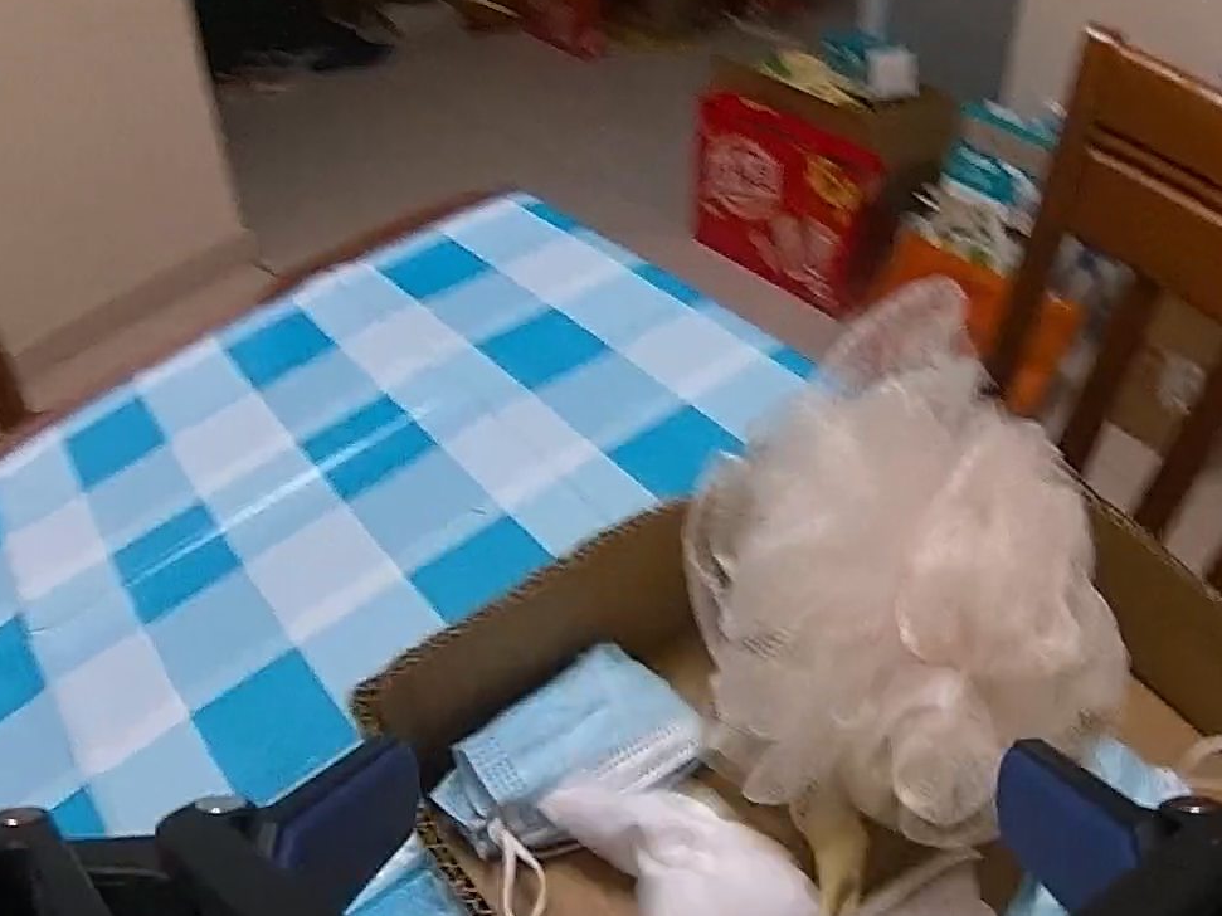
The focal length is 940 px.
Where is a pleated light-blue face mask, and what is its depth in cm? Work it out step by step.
Position in the image: (582, 732)
Edges: (478, 850), (655, 675)
Span in pixels = sqrt((655 - 478)**2 + (850 - 675)**2) = 249 px
Physical span ~ 8.2 cm
Depth = focal length * physical span / span in pixels = 940 * 8.2 / 249 = 31.0 cm
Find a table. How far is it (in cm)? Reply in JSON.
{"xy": [242, 487], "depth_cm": 41.9}
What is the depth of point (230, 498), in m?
0.413
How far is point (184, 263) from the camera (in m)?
1.815
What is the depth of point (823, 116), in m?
1.637
